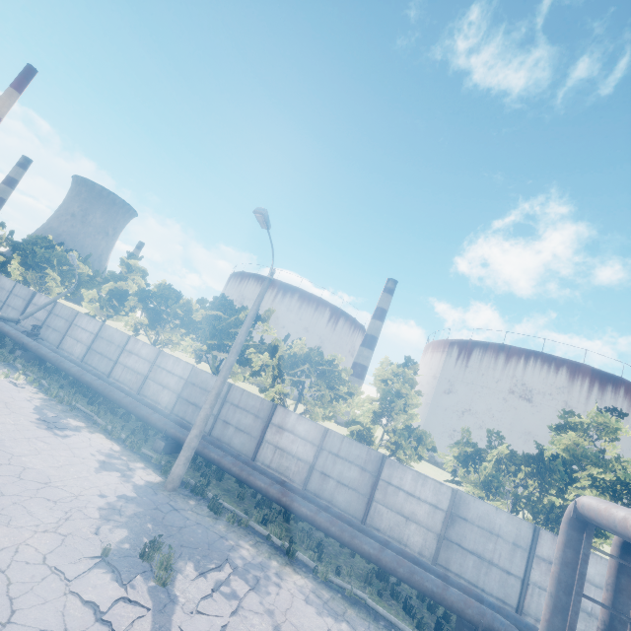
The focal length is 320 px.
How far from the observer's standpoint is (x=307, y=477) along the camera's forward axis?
14516 mm

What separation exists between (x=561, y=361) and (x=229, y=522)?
252 ft

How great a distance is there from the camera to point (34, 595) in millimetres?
5566

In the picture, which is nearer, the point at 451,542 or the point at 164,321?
the point at 451,542

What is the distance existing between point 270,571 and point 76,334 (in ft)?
70.0

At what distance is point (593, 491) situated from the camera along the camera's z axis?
18.0 metres

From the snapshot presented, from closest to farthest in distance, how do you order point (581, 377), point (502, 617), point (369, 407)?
point (502, 617), point (369, 407), point (581, 377)

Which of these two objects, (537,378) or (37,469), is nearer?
(37,469)

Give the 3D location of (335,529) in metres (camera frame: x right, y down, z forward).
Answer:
(0.70, 7.38, 10.85)

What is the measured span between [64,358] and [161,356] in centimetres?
558

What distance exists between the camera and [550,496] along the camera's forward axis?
1477 cm

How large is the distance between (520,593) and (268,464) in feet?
35.0

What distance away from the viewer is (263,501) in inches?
507

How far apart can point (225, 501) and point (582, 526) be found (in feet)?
36.2

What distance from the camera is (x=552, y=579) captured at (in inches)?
301

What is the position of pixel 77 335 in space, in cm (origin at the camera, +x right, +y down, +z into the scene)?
(-1677, 142, 2222)

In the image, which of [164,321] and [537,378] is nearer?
[164,321]

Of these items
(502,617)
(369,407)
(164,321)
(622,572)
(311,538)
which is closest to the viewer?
(622,572)

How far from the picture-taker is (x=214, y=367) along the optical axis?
1964 centimetres

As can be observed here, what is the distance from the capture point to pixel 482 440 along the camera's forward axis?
66.2 m

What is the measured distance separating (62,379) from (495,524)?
23.3m

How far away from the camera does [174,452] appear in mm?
14547

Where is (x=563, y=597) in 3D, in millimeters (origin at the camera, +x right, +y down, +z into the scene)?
(5766, 6568, 7336)
